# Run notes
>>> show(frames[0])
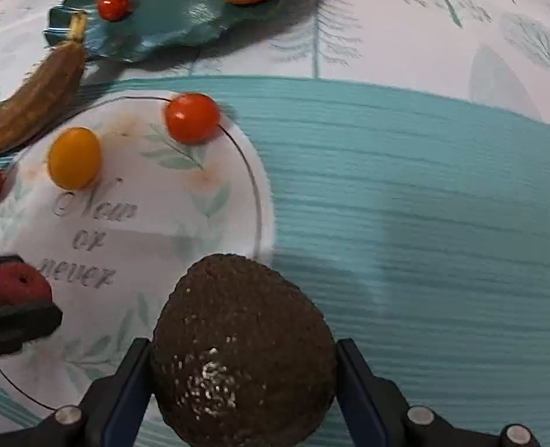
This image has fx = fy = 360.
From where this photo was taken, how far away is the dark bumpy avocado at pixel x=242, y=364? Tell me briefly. Close to 3.4 inches.
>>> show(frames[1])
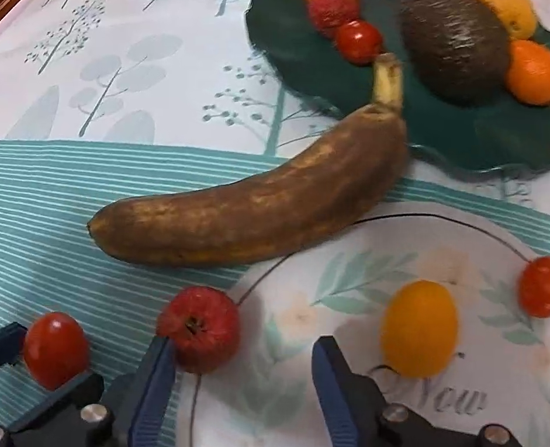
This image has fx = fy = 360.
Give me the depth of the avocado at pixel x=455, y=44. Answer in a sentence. The camera is 5.7 inches from the avocado at pixel x=455, y=44.
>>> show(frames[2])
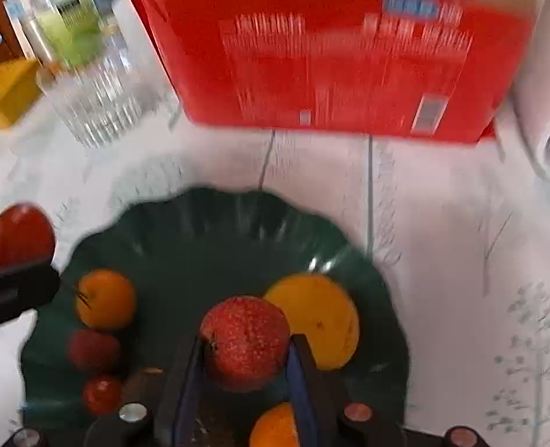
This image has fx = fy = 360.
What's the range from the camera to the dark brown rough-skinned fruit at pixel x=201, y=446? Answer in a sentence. It's 5.2 inches away.
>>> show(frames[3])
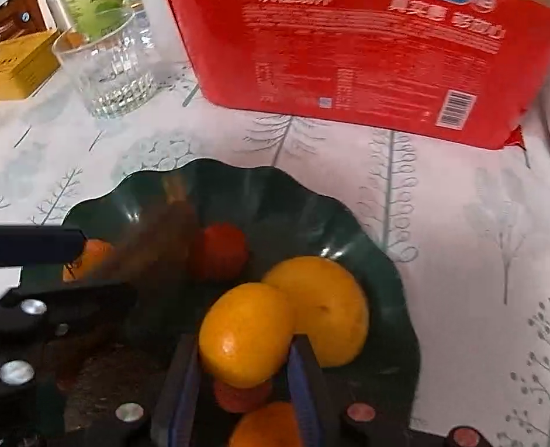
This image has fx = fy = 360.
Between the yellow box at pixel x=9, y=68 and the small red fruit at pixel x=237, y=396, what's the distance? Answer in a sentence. That's roughly 18.0 inches.
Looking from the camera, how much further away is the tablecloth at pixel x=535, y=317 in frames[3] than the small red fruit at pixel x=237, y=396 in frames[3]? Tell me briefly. Something like 1.6 inches.
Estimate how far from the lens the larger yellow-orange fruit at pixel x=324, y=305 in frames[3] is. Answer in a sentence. I'd say 5.7 inches.
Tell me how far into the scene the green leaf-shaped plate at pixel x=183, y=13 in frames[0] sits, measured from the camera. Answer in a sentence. It's about 9.5 inches away.
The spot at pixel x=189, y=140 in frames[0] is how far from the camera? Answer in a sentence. The camera is 7.2 inches from the spot at pixel x=189, y=140 in frames[0].
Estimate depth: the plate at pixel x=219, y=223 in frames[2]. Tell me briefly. Roughly 9.4 inches from the viewpoint.
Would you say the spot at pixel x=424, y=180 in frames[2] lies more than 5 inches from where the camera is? Yes.
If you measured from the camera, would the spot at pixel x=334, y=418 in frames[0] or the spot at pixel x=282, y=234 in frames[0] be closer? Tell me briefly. Looks like the spot at pixel x=334, y=418 in frames[0].
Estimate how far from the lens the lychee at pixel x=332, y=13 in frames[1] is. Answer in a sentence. Its depth is about 7.5 inches.
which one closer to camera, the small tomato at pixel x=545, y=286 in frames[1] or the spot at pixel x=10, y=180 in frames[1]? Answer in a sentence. Pretty sure it's the small tomato at pixel x=545, y=286 in frames[1].
